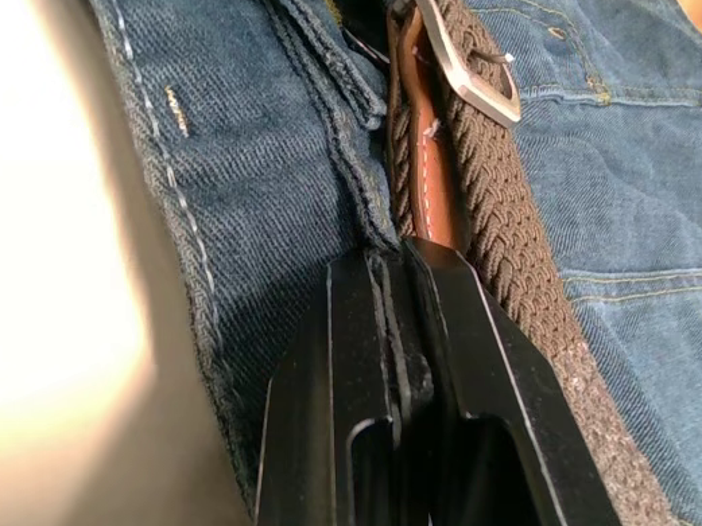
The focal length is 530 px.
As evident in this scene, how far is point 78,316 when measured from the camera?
3.41 inches

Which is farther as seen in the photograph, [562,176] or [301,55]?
[562,176]

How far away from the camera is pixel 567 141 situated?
16.0cm

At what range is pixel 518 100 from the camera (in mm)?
115

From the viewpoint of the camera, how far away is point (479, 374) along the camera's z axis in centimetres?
6.2

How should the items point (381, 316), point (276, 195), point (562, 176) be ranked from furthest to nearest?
point (562, 176) > point (276, 195) > point (381, 316)

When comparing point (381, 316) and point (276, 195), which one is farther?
point (276, 195)

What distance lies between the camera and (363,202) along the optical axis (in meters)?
0.103

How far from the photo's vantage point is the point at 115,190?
0.097 metres

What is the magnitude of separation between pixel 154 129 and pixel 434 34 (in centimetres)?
5.6

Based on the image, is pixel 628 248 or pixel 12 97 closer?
pixel 12 97

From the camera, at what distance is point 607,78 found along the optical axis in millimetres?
204

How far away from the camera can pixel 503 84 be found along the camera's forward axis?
12.0 cm

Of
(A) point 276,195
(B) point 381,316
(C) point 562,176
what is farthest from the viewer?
(C) point 562,176

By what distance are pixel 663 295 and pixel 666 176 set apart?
69mm

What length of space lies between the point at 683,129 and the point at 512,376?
227mm

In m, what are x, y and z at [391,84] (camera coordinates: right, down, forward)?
(0.009, -0.038, 0.112)

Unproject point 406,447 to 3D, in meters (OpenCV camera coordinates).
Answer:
(0.006, 0.021, 0.062)

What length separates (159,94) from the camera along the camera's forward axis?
9.1 centimetres

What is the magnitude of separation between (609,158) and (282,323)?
0.139 meters

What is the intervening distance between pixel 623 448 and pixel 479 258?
44 mm

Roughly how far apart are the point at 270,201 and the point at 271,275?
0.045ft

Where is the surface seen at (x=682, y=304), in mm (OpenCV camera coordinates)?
(107, 13, 169)
